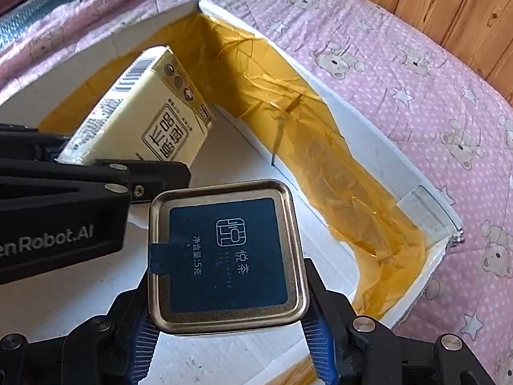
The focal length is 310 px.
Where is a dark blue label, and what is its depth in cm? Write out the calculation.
Location: (227, 256)
Edge pixels: (169, 263), (280, 250)
Apparent size = sqrt((280 - 169)**2 + (263 - 250)**2) = 112 px
Real size ~ 3.4 cm
Distance = focal length * real size / apparent size = 310 * 3.4 / 112 = 9.4 cm
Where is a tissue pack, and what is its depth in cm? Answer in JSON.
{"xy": [141, 118], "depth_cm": 13.2}
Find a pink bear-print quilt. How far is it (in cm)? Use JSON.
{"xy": [483, 126], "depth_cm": 29.6}
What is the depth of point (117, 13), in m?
0.384
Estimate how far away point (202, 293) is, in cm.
8.7
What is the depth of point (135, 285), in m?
0.224
